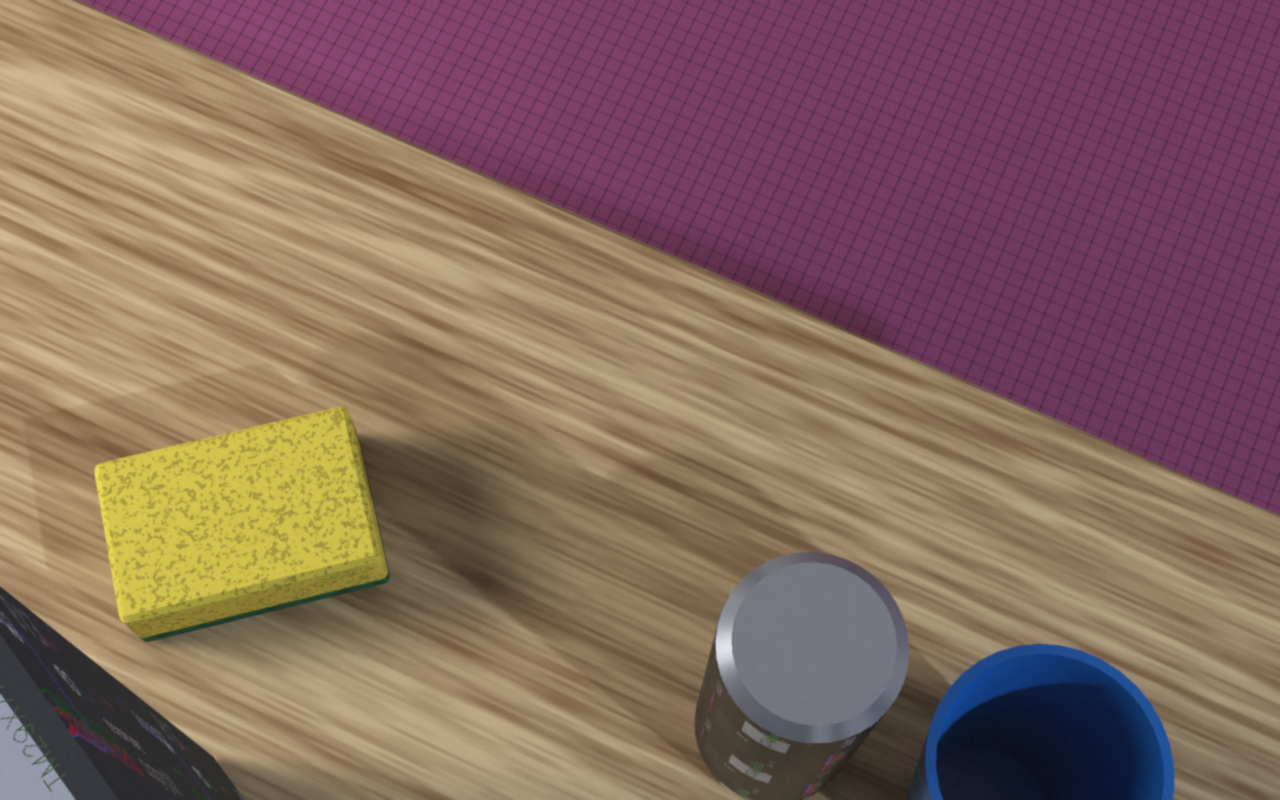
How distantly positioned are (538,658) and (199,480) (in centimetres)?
12.9

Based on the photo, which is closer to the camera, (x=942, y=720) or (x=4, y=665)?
(x=4, y=665)

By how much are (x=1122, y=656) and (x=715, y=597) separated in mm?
141

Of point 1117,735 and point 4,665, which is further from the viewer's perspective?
point 1117,735

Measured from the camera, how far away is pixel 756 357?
679mm

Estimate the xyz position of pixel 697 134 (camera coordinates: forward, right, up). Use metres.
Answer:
(1.598, 0.049, 0.227)

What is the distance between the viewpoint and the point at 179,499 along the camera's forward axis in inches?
24.55

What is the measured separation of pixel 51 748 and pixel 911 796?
12.53 inches

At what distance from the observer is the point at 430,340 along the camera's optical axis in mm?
679

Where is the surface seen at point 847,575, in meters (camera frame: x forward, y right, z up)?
(0.514, 0.057, -0.048)

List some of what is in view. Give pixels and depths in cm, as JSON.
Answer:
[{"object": "can", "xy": [798, 675], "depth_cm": 50.4}]

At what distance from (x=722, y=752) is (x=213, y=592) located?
0.575 feet

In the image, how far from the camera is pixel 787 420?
67.1 cm

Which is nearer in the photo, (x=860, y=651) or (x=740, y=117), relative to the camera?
(x=860, y=651)

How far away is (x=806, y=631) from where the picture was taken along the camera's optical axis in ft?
1.668

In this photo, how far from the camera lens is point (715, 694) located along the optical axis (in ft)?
1.748

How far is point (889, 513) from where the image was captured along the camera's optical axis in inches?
25.98

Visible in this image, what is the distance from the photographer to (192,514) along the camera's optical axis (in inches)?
24.48
